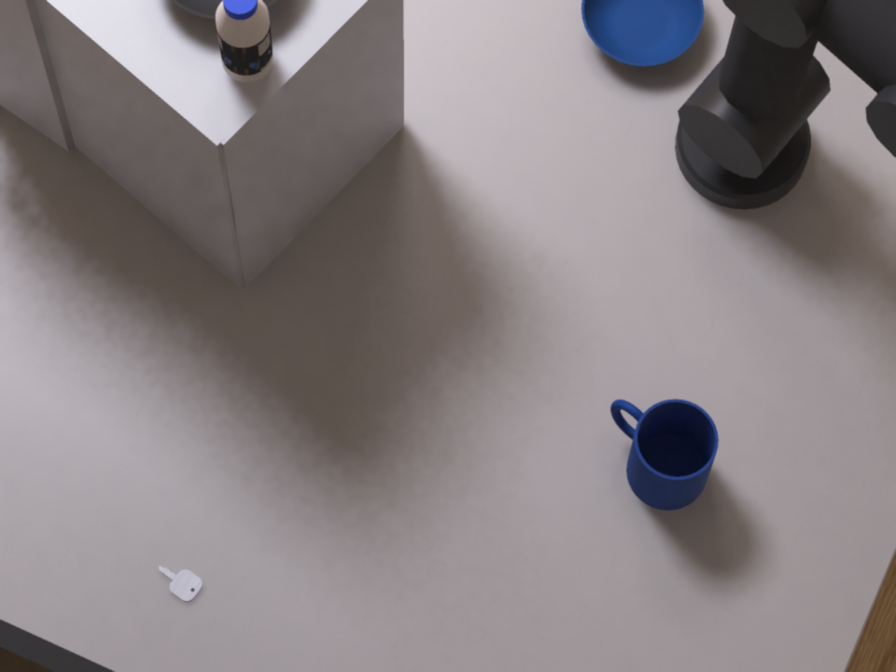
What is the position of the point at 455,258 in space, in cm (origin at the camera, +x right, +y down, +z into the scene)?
(0.7, -8.0, 305.7)

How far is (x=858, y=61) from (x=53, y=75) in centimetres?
79.5

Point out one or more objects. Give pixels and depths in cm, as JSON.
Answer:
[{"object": "key", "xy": [183, 583], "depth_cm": 294.0}]

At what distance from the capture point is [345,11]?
272.6cm

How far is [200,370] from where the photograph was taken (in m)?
3.02

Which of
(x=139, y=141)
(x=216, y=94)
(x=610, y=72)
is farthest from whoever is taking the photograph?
(x=610, y=72)

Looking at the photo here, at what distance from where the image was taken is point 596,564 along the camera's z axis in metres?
2.96

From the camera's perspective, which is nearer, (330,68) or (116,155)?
(330,68)

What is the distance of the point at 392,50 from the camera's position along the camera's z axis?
289.5cm

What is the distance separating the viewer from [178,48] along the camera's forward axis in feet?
8.90

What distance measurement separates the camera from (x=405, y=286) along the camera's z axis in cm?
304.7

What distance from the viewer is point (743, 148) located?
2.94 m

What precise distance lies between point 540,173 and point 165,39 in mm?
524

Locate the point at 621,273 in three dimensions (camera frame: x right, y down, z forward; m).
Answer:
(0.177, -0.064, 3.054)

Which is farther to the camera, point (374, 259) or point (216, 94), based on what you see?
point (374, 259)

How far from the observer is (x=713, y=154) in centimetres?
300.3

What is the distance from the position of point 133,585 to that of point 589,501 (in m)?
0.46

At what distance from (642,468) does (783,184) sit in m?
0.36
